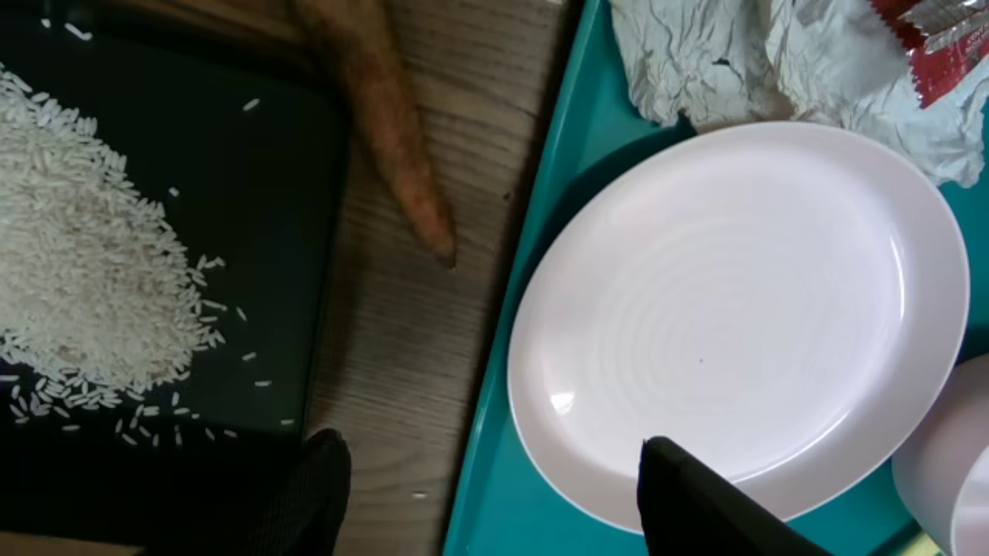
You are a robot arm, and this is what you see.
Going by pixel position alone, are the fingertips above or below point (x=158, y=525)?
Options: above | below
above

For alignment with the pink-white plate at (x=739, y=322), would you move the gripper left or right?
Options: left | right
right

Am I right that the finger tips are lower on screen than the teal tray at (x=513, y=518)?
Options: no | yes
no

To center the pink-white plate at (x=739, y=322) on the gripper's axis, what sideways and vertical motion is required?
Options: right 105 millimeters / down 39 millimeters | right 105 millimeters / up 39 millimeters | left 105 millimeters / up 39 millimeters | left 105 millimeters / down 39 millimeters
right 105 millimeters / down 39 millimeters

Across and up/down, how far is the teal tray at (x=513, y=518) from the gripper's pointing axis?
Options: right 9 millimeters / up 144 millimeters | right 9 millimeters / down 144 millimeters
right 9 millimeters / down 144 millimeters

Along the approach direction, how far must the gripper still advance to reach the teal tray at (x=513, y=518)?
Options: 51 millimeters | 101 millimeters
101 millimeters

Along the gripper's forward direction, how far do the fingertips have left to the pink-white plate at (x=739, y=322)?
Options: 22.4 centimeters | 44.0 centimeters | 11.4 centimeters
11.4 centimeters

